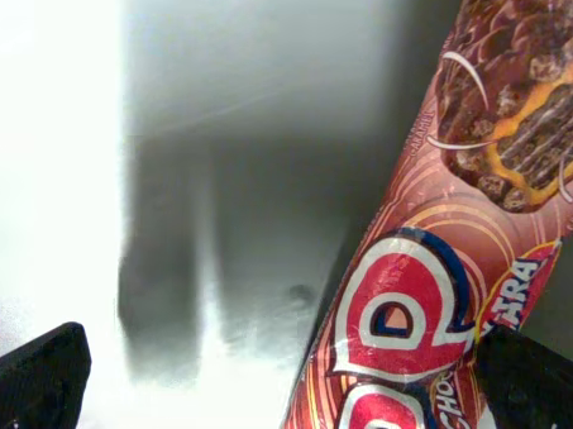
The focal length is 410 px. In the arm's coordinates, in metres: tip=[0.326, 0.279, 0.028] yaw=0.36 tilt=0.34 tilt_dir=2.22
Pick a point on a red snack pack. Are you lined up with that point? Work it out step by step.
Red snack pack: at (438, 268)
Spot straight below the gripper: (280, 329)
Error right in the image ≈ 0.032 m
Error up in the image ≈ 0.022 m
Image right, in the arm's axes = (cos(yaw), sin(yaw)) = (cos(0.36), sin(0.36)) = (0.936, 0.352)
Image up, in the arm's axes = (-sin(yaw), cos(yaw)) = (-0.352, 0.936)
Move = error right × image right + error up × image up = 0.032 × (0.936, 0.352) + 0.022 × (-0.352, 0.936) = (0.022, 0.032) m
Goal = tip + move = (0.326, 0.279) + (0.022, 0.032) = (0.348, 0.311) m
Distance to move = √(0.022² + 0.032²) = 0.039 m
Lined up (within 0.02 m)? 0.039 ≥ 0.02, so no
